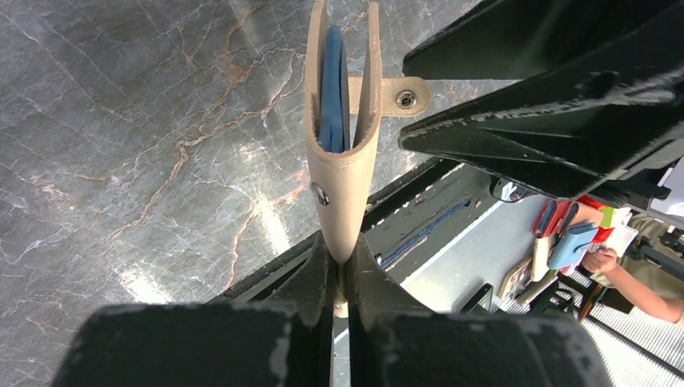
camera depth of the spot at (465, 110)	137 millimeters
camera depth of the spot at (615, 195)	378 millimeters
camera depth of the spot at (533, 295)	808 millimeters
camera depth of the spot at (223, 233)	220 millimeters
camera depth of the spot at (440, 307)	538 millimeters
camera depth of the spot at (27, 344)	176 millimeters
